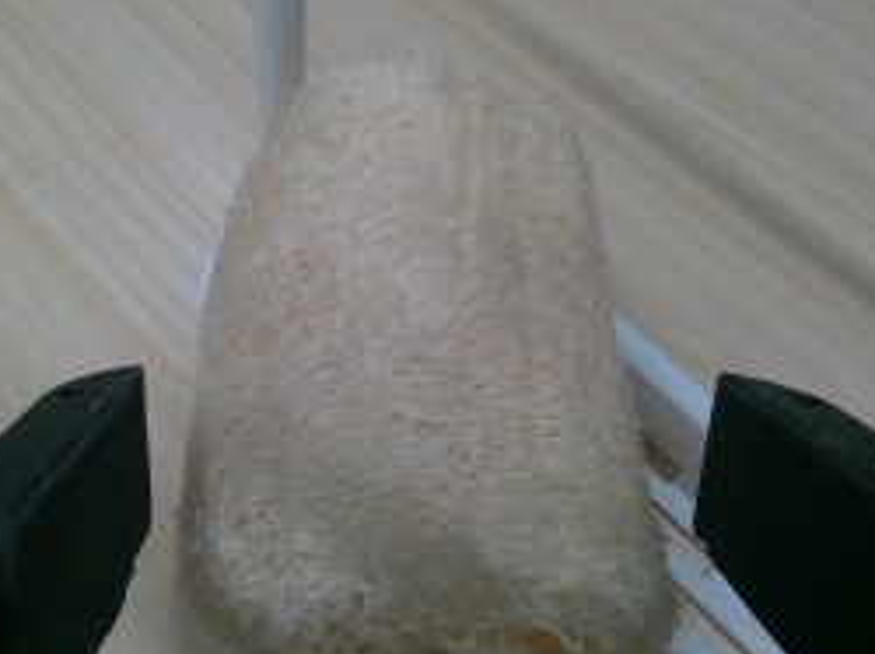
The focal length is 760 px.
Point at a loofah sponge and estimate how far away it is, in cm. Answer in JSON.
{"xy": [428, 596], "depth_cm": 7.8}
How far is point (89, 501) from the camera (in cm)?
7.8
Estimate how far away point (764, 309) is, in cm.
16.4
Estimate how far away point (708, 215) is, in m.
0.174
